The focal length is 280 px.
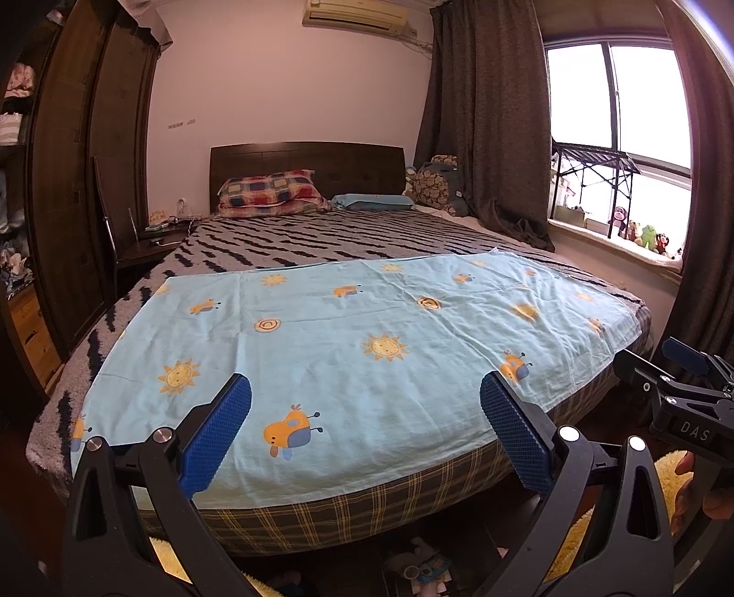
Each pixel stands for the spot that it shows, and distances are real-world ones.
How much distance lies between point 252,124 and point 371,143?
92.2cm

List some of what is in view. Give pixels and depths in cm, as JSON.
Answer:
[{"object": "blue cartoon-print sheet", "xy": [367, 348], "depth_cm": 38.2}]

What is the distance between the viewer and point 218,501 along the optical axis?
0.597 feet

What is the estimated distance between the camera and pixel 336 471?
0.734ft

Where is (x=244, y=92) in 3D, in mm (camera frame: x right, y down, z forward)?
(-881, -1467, 1500)

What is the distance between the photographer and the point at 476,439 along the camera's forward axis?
26.9cm

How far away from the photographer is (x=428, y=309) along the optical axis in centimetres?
50.0

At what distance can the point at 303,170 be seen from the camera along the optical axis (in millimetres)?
1804

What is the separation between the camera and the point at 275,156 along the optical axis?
1.728 meters

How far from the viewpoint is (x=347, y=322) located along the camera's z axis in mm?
451

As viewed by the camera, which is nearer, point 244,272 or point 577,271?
point 244,272

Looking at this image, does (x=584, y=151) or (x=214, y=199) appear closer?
(x=584, y=151)

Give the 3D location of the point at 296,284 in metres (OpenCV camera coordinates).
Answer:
(-0.152, -0.026, 0.597)

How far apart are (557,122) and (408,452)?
2.175m

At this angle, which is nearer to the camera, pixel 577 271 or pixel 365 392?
pixel 365 392

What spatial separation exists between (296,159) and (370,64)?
3.418ft

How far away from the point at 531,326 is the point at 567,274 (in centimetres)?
52.0

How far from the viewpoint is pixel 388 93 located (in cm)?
184.5
